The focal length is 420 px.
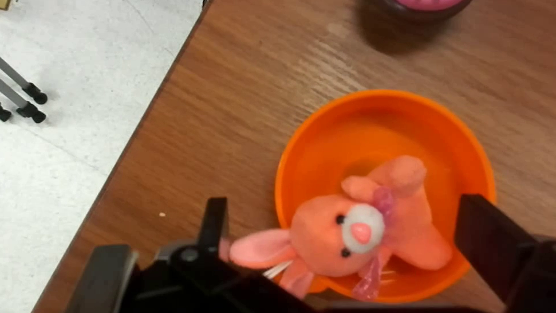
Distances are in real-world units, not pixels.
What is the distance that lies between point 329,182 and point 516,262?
0.306 feet

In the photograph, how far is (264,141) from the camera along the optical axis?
21.4 cm

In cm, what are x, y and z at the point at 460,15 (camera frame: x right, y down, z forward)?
(9.3, -7.2, 21.7)

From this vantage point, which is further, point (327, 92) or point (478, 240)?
point (327, 92)

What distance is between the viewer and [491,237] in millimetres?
139

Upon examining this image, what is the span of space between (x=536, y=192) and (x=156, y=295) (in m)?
0.184

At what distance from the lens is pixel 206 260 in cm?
11.1

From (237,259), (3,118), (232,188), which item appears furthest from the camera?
(3,118)

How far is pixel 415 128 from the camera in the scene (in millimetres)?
197

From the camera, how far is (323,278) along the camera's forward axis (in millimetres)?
176

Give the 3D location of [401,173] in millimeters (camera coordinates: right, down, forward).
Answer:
(47, 7, 162)

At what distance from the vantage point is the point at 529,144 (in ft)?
0.680

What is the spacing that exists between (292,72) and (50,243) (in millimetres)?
959

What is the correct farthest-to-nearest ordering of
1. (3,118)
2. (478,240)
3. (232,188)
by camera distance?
1. (3,118)
2. (232,188)
3. (478,240)

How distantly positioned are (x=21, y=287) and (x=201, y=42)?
99.4 cm

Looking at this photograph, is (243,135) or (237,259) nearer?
(237,259)

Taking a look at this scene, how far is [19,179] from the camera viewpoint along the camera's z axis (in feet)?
3.239

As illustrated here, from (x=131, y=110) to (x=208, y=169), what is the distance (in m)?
0.861

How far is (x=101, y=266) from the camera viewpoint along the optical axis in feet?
0.344

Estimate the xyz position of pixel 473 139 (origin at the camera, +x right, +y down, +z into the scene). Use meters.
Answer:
(0.084, -0.007, 0.182)

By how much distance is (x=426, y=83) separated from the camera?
21.4 cm

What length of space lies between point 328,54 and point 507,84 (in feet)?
0.294

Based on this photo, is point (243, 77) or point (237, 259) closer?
point (237, 259)
